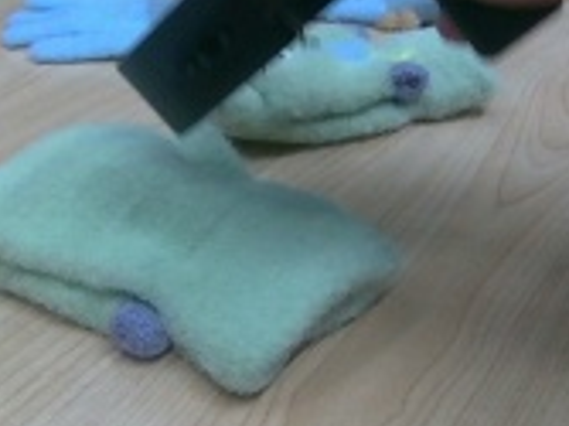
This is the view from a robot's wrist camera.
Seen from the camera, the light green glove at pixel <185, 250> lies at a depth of 0.188 m.
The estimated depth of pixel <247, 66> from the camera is 0.163 m.
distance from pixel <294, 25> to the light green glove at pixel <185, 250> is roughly 0.066 m
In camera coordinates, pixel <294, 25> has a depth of 0.150 m.
